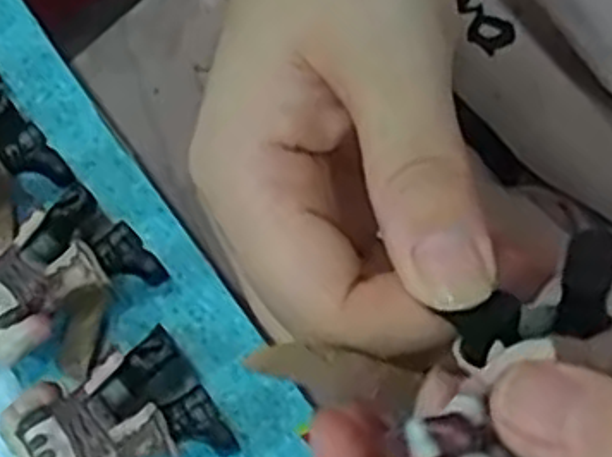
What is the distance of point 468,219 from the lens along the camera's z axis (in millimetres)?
186

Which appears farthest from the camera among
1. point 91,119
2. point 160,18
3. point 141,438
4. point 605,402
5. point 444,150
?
point 160,18

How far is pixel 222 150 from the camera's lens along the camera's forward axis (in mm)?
193

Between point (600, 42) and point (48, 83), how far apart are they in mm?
158

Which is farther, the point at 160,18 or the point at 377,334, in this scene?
the point at 160,18

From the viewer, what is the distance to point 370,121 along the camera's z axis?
19.0 cm

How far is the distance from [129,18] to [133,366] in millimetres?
324

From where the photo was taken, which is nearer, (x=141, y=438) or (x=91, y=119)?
(x=141, y=438)

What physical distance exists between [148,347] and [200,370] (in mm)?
22

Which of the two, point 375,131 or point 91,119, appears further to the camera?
point 91,119

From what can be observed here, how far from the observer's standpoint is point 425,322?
0.190 m

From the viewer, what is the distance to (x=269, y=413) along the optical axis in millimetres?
254

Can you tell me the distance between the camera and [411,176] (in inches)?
7.34

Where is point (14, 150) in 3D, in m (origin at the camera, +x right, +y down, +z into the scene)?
(-0.079, -0.021, 0.253)

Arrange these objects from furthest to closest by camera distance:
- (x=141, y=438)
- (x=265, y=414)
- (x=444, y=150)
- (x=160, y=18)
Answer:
(x=160, y=18) > (x=265, y=414) > (x=141, y=438) > (x=444, y=150)

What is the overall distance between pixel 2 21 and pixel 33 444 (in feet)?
0.460

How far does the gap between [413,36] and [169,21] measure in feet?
0.967

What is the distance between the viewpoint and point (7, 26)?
0.970ft

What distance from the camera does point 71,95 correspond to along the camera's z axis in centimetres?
28.8

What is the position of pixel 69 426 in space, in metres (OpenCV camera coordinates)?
(-0.056, 0.047, 0.228)

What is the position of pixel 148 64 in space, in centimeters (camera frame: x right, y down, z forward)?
(-7.4, -7.8, 44.8)

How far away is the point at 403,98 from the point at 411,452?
0.215 ft

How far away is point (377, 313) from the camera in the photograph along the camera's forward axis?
188 millimetres
